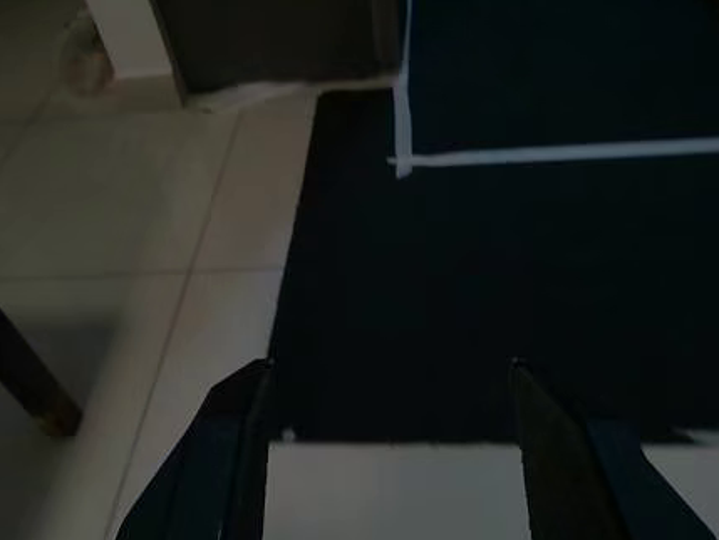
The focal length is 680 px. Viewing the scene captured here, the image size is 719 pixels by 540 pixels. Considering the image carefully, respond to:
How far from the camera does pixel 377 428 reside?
0.887m

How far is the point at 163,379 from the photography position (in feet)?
3.231

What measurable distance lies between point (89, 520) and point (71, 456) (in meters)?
0.106

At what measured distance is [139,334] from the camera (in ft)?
3.465

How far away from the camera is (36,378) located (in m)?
0.854

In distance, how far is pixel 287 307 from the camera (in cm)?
105.4

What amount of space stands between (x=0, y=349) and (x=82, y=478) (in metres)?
0.212

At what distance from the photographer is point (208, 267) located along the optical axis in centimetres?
114.4

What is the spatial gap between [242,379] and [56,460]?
3.103 feet

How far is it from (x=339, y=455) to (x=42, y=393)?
15.68 inches

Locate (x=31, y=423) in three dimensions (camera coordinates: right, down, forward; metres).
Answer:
(-0.480, 0.224, 0.962)

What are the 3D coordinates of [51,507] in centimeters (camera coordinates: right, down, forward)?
(-40.6, 31.2, 86.3)

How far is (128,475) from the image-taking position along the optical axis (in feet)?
2.892

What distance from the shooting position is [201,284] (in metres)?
1.117

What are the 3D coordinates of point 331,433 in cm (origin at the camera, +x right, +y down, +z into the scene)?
(-3.8, 21.5, 89.0)

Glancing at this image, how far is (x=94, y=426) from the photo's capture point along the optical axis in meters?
0.942
